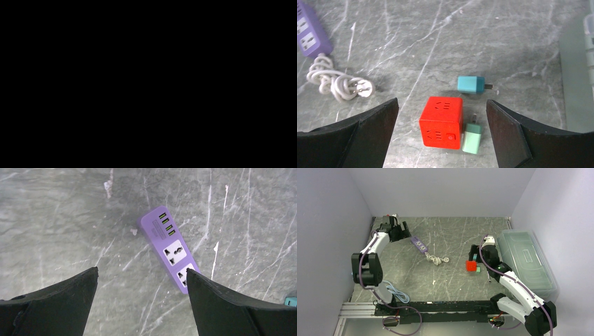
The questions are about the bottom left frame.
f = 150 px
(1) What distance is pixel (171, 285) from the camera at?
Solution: It's about 29.7 cm away.
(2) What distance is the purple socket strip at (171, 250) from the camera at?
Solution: It's about 25.0 cm away.
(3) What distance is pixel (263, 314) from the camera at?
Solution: It's about 5.0 cm away.
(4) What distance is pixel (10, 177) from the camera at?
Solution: It's about 19.5 cm away.
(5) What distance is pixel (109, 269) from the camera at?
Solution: It's about 25.4 cm away.
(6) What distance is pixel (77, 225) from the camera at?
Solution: It's about 22.9 cm away.
